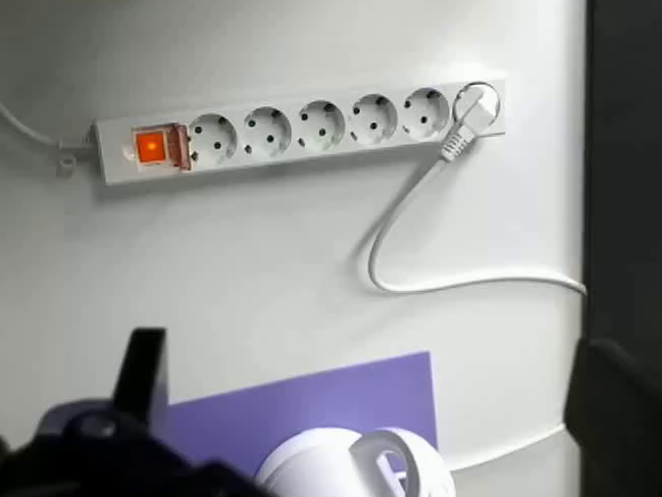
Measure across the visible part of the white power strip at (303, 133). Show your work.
True size ≈ 4.8 cm
Edges: (299, 97), (306, 159)
Apparent size = √((306 - 299)² + (159 - 97)²) = 62 px
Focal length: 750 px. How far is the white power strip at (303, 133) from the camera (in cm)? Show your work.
Depth = focal length × true size / apparent size = 750 × 4.8 / 62 = 58.1 cm
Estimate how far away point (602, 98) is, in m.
0.639
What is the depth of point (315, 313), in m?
0.657
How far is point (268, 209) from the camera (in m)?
0.623
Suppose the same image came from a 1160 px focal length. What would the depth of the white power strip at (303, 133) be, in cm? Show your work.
Depth = focal length × true size / apparent size = 1160 × 4.8 / 62 = 89.8 cm
